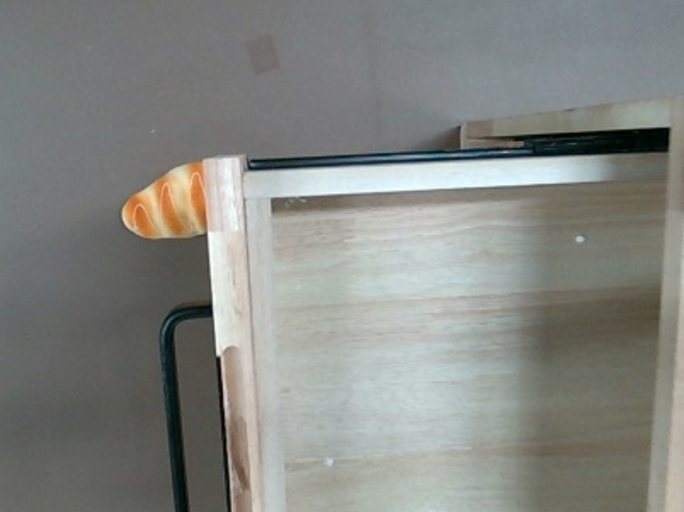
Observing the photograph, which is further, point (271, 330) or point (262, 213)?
point (271, 330)

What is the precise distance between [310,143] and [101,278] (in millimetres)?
229

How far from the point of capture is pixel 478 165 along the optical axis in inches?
13.60

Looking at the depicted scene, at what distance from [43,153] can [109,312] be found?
15.5 centimetres

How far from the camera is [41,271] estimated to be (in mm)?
585

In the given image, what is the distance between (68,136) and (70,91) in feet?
0.131

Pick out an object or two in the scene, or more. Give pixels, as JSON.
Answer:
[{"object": "black bar handle", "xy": [176, 444]}]

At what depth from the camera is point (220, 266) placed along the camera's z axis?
29.9 cm

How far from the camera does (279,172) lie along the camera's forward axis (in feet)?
1.074

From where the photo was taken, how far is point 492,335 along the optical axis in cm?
42.9

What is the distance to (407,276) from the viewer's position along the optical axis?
1.358 feet

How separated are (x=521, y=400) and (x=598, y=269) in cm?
9.6

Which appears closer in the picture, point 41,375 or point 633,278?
point 633,278

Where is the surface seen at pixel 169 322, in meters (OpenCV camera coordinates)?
(-0.093, 0.036, 0.347)

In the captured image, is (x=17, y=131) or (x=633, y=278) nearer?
(x=633, y=278)

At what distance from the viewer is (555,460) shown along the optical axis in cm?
45.0

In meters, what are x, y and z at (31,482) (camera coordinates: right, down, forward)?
(-0.305, 0.223, 0.612)

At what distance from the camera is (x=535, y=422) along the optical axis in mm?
443
